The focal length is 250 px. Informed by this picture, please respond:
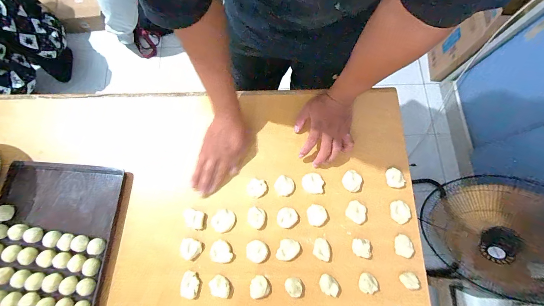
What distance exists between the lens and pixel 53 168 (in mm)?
528

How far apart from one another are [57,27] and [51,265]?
1.290m

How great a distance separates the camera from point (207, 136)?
1.657ft

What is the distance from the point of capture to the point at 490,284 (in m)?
1.035

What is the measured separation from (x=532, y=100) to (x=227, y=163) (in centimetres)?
131.0

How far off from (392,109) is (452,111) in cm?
102.8

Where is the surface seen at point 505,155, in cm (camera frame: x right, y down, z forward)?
(100.5, 1.2, 105.6)

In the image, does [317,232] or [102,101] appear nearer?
[317,232]

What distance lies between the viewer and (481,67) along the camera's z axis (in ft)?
4.042

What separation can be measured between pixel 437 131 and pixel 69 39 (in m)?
2.071

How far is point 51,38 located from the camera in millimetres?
1146

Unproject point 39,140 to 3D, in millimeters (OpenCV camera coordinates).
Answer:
(-532, -28, 563)

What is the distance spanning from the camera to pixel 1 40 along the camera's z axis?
984 mm

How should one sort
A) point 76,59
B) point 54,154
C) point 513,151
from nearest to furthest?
point 54,154, point 513,151, point 76,59

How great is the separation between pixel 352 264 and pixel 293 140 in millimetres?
277

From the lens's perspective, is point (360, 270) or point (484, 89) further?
point (484, 89)

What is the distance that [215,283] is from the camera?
1.527ft

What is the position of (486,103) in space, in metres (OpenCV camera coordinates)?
(1.038, -0.242, 1.191)

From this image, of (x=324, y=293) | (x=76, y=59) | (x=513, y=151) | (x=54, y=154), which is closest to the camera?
(x=324, y=293)

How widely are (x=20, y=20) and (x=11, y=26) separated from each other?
0.148 feet

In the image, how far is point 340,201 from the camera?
505 millimetres

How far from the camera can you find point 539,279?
0.919m

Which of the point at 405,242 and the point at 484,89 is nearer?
the point at 405,242
